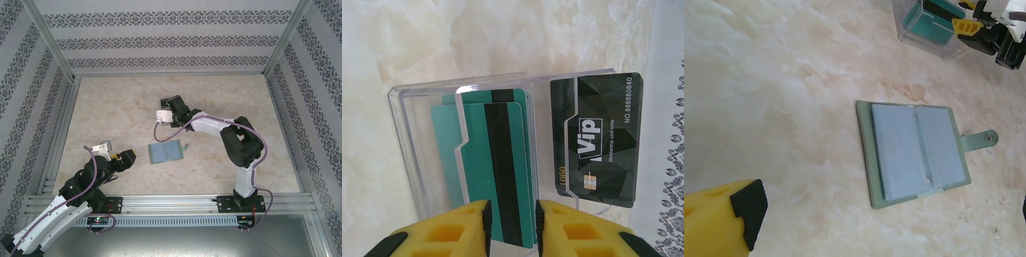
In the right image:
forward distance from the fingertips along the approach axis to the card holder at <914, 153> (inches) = 6.5
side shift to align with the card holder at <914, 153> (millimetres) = right: 22
